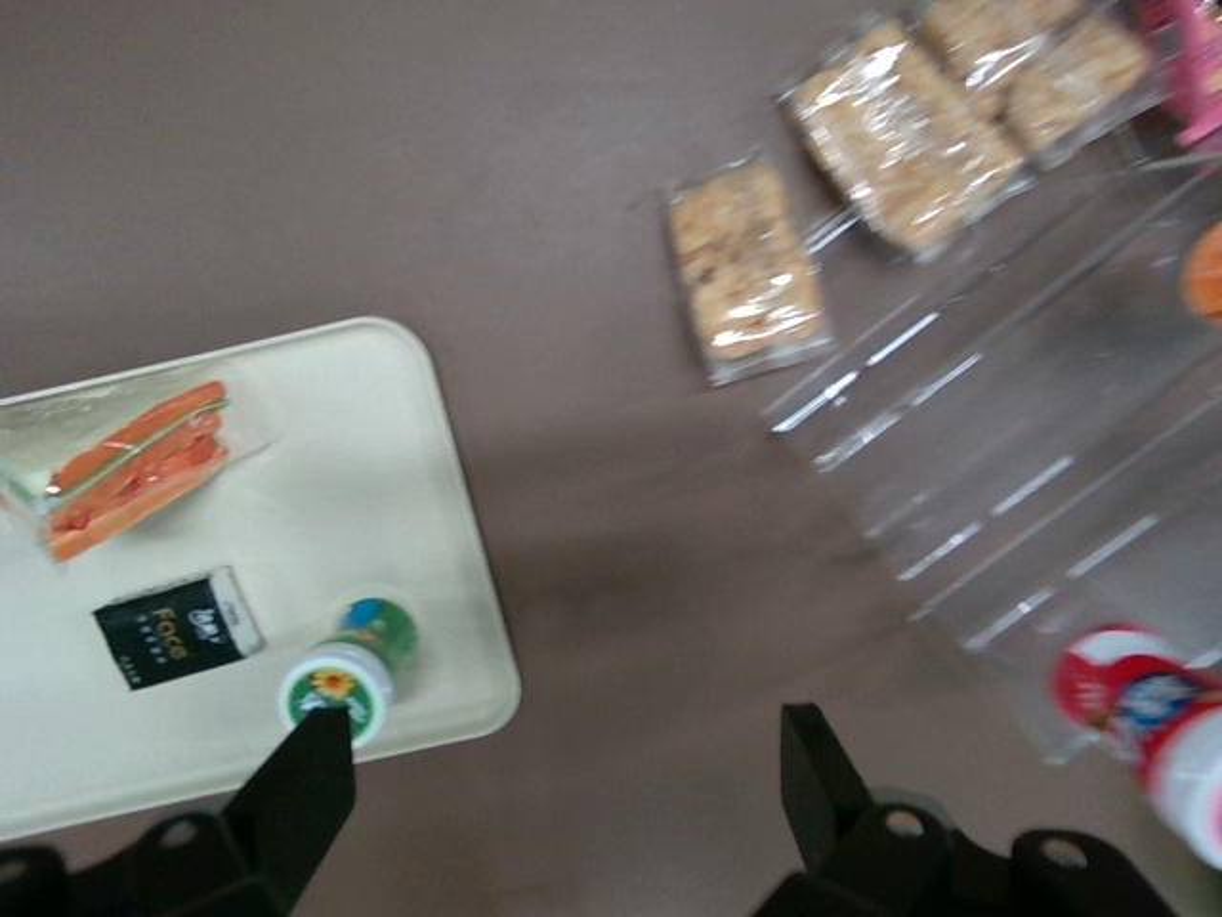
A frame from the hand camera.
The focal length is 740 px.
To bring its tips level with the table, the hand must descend 0.288 m.
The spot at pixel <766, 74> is 0.000 m above the table.
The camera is 0.428 m above the table.
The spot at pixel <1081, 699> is 0.166 m above the table.
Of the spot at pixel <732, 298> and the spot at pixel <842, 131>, the spot at pixel <732, 298> is higher.
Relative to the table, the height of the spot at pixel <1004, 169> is 0.056 m.
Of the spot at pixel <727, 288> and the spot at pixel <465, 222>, the spot at pixel <727, 288> is higher.
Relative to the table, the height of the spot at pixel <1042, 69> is 0.046 m.
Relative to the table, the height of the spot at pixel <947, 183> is 0.047 m.
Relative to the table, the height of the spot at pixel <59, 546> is 0.103 m.
